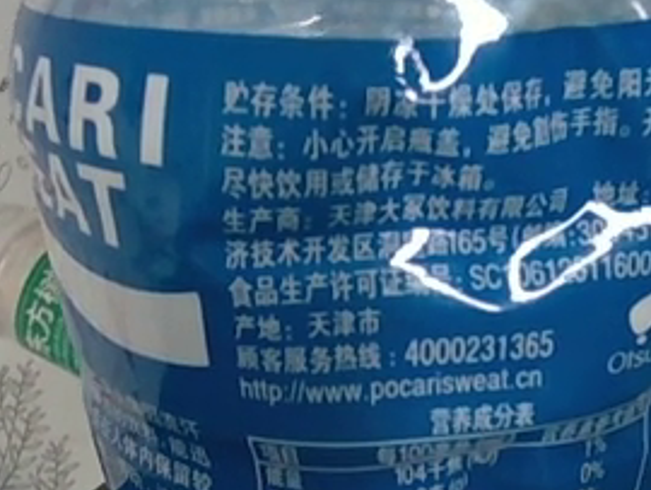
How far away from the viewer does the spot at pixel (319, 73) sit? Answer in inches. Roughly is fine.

2 in.

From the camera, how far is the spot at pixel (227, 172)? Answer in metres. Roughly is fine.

0.06 m.

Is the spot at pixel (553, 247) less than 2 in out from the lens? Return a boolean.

False

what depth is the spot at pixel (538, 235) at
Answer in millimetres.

63 mm.

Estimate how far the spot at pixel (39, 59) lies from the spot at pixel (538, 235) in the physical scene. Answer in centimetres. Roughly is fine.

4 cm.

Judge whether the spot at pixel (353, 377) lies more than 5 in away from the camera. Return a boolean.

False

